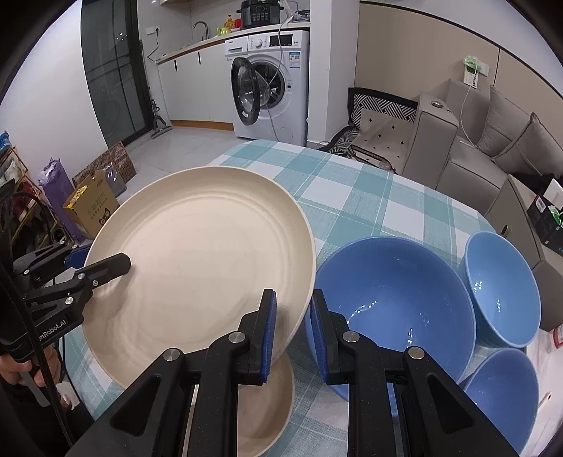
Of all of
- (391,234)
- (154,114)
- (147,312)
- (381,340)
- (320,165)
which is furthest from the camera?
(154,114)

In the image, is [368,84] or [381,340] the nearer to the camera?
[381,340]

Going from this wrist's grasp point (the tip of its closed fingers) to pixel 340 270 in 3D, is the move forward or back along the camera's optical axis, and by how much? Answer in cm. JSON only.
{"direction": "forward", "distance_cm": 7.1}

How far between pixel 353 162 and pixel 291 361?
42.5cm

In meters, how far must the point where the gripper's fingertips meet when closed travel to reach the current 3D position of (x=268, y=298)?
0.02

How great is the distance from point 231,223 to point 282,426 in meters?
0.18

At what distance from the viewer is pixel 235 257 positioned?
0.522 feet

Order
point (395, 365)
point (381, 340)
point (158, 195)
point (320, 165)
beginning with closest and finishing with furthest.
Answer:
point (395, 365) → point (158, 195) → point (381, 340) → point (320, 165)

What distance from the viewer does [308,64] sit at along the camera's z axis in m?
0.93

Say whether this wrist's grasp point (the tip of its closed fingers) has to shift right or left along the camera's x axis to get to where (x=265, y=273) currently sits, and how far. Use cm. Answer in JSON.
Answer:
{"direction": "left", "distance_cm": 1.9}

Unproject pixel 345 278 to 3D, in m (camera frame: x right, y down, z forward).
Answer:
(0.053, 0.035, 0.207)

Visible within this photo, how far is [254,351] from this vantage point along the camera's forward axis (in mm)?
72

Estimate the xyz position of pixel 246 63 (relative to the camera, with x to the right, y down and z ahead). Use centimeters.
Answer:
(-24.9, -100.2, 86.4)

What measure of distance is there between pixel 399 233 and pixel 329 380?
0.31 m

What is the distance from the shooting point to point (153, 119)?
5.831 feet

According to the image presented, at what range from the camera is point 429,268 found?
0.635 ft

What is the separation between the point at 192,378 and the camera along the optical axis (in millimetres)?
62

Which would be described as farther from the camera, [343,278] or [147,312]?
[343,278]

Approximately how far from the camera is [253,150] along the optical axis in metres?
0.50

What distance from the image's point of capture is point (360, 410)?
4.3 centimetres

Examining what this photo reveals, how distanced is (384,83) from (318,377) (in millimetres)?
1785

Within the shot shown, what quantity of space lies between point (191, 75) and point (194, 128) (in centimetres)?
61.4

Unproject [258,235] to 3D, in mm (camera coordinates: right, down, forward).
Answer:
(-26, -6, 167)

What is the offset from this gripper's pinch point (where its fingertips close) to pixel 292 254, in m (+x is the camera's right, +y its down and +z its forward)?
(0.000, -0.029, 0.020)

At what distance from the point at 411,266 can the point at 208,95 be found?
80.94 inches

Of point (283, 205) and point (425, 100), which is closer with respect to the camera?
point (283, 205)

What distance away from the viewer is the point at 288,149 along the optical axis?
49.9cm
